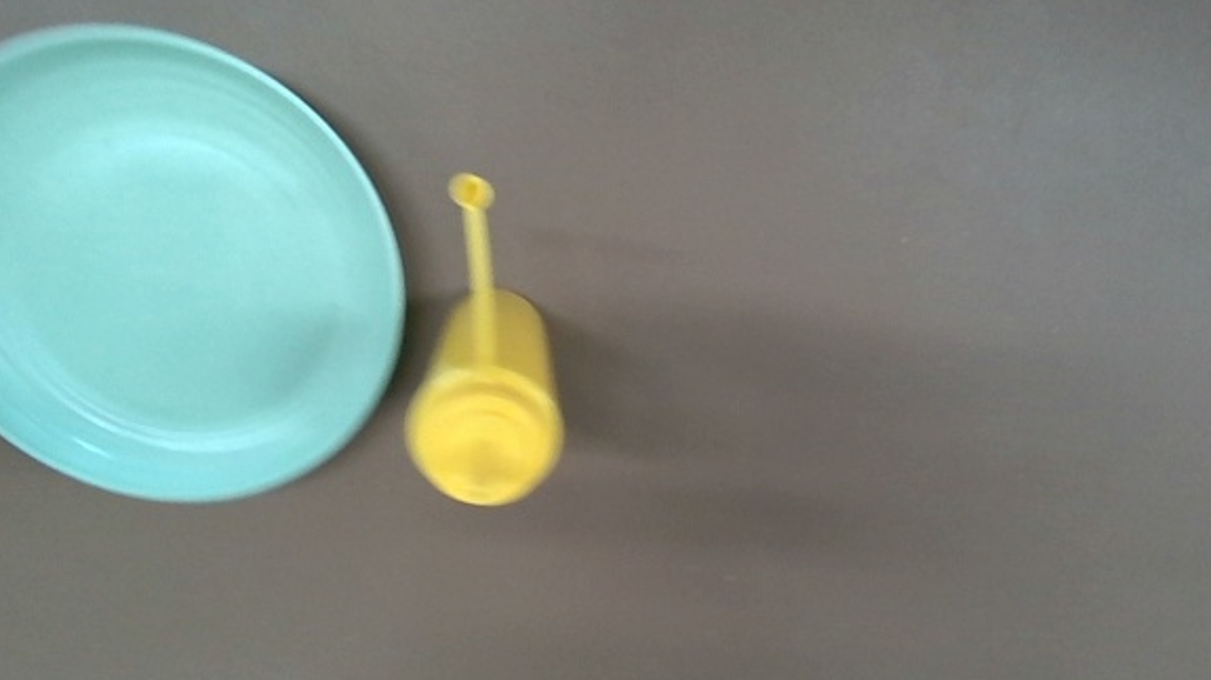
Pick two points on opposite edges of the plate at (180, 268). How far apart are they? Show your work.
Real span ≈ 19.8 cm
Edges: (181, 36), (181, 500)
Apparent span = 500 − 36 = 464 px
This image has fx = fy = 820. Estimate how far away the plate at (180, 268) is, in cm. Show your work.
Depth = focal length × real span ÷ apparent span = 820 × 19.8 ÷ 464 = 35.0 cm
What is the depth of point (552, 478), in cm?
42.2
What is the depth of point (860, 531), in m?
0.458
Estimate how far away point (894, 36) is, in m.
0.373
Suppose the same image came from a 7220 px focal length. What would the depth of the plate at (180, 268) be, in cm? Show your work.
Depth = focal length × real span ÷ apparent span = 7220 × 19.8 ÷ 464 = 308.1 cm
